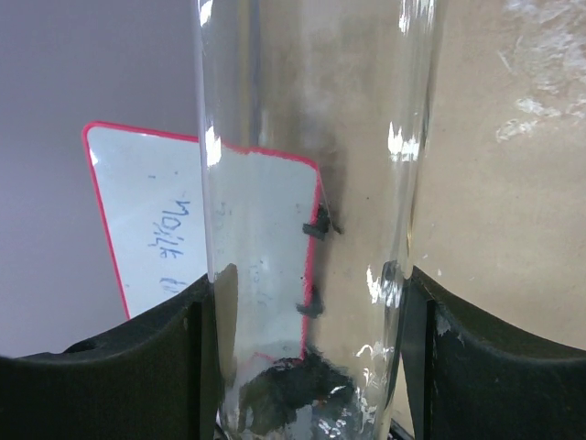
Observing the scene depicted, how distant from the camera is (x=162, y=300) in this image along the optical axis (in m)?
0.651

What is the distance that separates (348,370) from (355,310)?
1.8cm

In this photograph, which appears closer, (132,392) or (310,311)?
(132,392)

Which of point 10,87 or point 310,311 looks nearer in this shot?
point 310,311

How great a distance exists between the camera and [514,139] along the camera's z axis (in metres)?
0.292

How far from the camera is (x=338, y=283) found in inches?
4.28

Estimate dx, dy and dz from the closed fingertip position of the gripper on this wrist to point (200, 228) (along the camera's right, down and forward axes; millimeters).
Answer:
(-134, -6, 404)

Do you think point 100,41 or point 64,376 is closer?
point 64,376

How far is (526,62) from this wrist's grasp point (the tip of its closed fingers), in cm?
24.0

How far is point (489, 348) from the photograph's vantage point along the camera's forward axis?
64 millimetres

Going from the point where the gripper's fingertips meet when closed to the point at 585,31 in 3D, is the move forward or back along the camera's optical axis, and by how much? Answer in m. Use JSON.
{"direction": "forward", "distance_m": 0.089}

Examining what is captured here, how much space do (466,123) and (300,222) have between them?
10.87 inches

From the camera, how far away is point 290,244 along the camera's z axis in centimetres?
10.6

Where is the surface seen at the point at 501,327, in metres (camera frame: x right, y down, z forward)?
(0.044, 0.023, 0.081)

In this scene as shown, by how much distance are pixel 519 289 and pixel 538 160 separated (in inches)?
4.13

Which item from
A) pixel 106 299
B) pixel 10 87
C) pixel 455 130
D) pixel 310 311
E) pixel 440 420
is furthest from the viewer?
pixel 106 299

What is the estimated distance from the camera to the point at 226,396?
11.8 cm

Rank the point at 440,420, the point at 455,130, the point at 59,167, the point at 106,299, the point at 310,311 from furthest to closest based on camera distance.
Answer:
the point at 106,299 > the point at 59,167 > the point at 455,130 > the point at 310,311 > the point at 440,420

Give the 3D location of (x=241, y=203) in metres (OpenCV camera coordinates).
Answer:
(-0.013, -0.004, 0.106)

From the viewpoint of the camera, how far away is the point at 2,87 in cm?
61.4

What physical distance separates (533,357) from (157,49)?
769 mm

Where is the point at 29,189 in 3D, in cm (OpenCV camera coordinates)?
(-42.2, -4.9, 66.2)

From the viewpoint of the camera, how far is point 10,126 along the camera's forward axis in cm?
63.0

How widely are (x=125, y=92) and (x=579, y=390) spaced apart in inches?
30.11

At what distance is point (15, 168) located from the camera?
646 mm

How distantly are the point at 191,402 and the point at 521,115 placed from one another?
11.70 inches

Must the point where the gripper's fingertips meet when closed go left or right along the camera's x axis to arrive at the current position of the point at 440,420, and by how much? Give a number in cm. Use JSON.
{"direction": "right", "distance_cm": 2.4}
